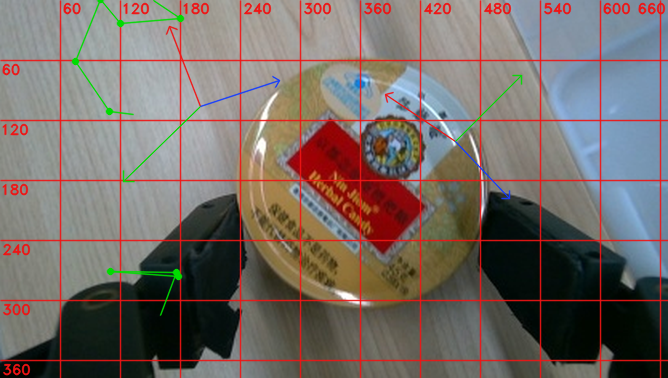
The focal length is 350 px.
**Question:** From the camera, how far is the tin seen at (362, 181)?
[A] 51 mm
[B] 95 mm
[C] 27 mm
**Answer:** B

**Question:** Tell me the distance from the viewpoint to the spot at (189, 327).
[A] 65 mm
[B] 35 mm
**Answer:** A

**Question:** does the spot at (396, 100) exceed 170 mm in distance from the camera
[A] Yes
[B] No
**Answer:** B

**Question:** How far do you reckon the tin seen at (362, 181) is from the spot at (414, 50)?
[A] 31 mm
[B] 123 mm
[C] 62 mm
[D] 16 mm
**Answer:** C

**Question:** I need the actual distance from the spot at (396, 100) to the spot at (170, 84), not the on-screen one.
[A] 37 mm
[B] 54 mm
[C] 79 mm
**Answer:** C

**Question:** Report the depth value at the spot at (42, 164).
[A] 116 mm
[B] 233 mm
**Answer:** A

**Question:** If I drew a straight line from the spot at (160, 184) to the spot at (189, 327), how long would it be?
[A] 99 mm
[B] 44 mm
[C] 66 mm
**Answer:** C

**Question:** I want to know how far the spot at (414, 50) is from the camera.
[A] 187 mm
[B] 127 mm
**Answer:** B

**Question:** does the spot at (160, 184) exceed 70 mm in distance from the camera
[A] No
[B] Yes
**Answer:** B

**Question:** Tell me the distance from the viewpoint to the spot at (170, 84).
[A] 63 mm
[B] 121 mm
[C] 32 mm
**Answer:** B

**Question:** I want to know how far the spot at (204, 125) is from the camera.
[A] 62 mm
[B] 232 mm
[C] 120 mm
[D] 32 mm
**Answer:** C

